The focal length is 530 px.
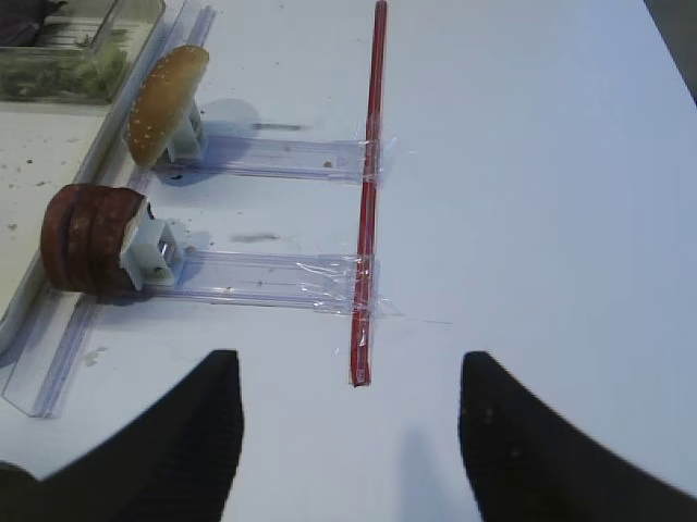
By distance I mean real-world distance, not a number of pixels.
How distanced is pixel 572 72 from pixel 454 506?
1.546 ft

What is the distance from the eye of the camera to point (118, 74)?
1.449ft

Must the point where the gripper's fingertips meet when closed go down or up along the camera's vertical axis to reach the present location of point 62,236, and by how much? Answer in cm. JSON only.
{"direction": "up", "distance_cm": 3.7}

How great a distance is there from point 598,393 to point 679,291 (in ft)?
0.315

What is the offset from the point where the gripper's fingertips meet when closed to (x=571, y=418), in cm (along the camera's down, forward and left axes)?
(6.1, 17.0, -11.9)

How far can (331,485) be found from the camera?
0.878ft

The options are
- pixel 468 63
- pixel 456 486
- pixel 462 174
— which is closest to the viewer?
pixel 456 486

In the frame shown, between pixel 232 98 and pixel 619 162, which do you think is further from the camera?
pixel 232 98

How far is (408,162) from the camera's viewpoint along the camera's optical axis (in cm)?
40.4

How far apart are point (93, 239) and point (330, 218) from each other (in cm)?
15.0

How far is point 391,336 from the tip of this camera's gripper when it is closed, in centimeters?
20.0

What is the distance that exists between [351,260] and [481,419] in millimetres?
259

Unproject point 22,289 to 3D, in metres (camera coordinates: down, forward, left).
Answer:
(0.026, 0.306, 0.188)

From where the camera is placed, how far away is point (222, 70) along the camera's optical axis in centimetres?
46.8

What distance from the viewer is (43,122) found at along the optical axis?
0.419 m

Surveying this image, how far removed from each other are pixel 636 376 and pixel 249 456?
28.5cm

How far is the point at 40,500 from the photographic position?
2.57 inches

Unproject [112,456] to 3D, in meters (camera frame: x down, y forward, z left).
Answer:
(0.030, 0.076, 0.034)

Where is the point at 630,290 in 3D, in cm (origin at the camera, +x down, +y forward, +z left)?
(2.9, 33.8, -17.6)

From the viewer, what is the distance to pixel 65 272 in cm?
29.1

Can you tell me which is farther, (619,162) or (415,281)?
(619,162)

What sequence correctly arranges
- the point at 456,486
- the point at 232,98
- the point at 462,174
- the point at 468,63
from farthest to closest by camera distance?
the point at 468,63
the point at 232,98
the point at 462,174
the point at 456,486

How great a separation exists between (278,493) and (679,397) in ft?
0.733

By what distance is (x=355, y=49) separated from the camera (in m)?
0.490

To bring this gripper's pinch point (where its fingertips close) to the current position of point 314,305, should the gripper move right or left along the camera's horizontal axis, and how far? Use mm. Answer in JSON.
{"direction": "left", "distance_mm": 23}

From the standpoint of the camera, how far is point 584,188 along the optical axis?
0.390m

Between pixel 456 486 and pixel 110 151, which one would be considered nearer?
pixel 456 486
